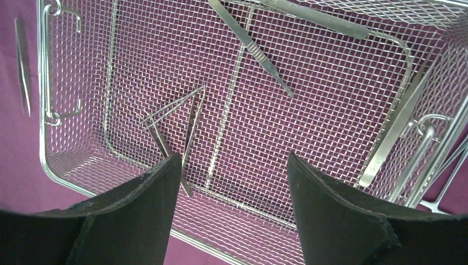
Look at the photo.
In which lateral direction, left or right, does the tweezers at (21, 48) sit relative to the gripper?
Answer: left
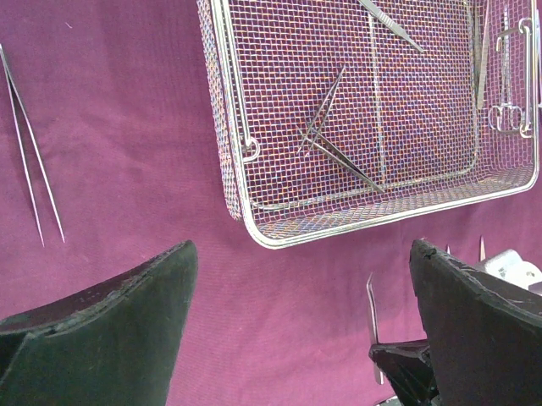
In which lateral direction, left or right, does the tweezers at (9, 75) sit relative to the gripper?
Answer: left
